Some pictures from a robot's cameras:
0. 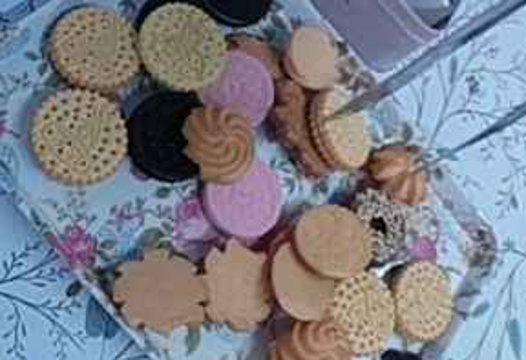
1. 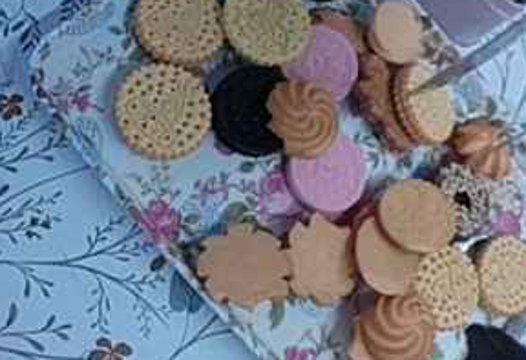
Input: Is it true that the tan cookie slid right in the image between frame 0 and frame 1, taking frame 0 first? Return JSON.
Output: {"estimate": "yes"}
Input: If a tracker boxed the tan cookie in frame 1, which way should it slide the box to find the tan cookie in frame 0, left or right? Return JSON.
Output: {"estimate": "left"}
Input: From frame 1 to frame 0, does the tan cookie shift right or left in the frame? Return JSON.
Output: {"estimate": "left"}
